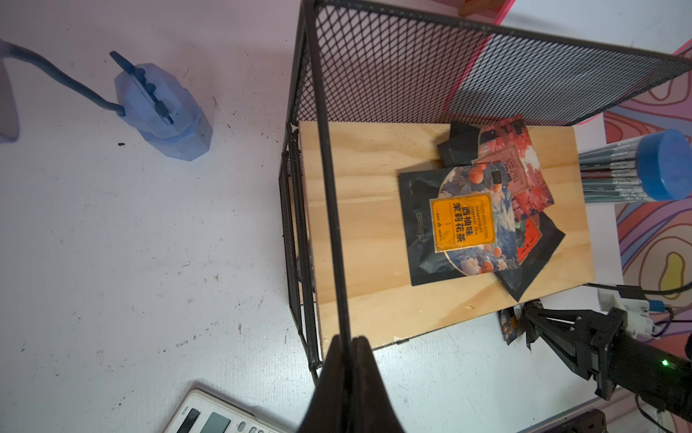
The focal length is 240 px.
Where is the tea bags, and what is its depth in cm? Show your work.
Location: (460, 224)
Opposite edges: (452, 168), (465, 275)
Span in the image = sqrt((465 - 452)^2 + (275 - 168)^2) = 108 px
True span ≈ 8.0 cm
Distance from the camera = focal length * true span / span in the image = 240 * 8.0 / 108 = 17.8 cm
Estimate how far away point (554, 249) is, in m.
0.23
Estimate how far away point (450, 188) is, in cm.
19.1
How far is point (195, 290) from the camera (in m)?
0.28
